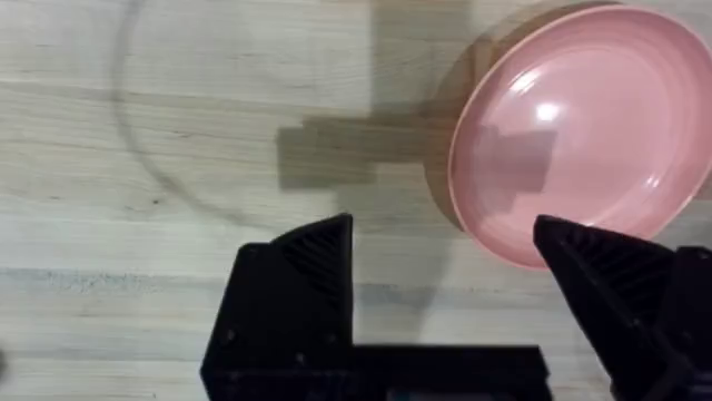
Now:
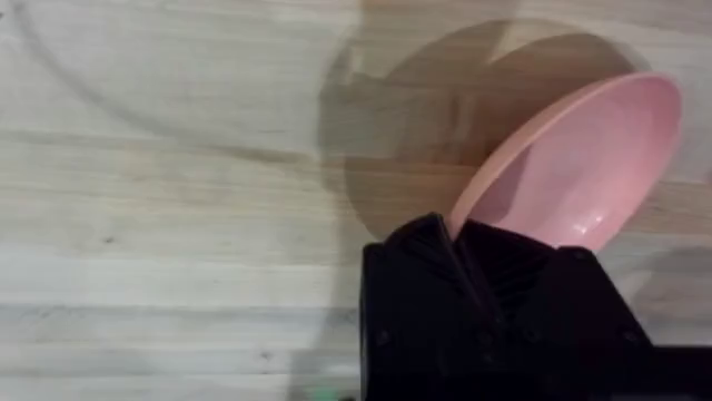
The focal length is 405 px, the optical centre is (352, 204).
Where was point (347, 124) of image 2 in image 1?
[373, 78]
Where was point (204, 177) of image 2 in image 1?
[244, 135]
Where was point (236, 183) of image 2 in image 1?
[272, 141]
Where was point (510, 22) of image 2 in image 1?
out of view
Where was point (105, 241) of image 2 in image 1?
[152, 202]
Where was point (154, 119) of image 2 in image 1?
[203, 77]
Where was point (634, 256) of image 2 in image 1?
[671, 225]
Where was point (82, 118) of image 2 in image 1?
[143, 78]
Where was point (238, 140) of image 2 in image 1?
[275, 97]
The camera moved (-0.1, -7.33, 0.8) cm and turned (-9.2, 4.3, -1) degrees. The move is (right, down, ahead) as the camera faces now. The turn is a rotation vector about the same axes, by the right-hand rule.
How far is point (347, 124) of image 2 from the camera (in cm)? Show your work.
In image 1: (373, 78)
Lens distortion: small
Without the rotation = (373, 78) rotated by (9.2, -4.3, 1) degrees = (346, 3)
Parallax in y = 3 − 124 = -121 px
Pixels from centre = 3 − 204 = -201 px
Depth = (focal length × move down − pixels from centre × move ahead) ÷ parallax = (405 × (-7.33) − (-201) × 0.8) ÷ (-121) = (-2968.65 − (-160.8)) ÷ (-121) = -2807.85 ÷ (-121) = 23.2 cm
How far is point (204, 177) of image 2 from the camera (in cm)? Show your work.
In image 1: (244, 135)
Lens distortion: small
Without the rotation = (244, 135) rotated by (9.2, -4.3, 1) degrees = (207, 61)
Parallax in y = 61 − 177 = -116 px
Pixels from centre = 61 − 204 = -143 px
Depth = (focal length × move down − pixels from centre × move ahead) ÷ parallax = (405 × (-7.33) − (-143) × 0.8) ÷ (-116) = (-2968.65 − (-114.4)) ÷ (-116) = -2854.25 ÷ (-116) = 24.6 cm
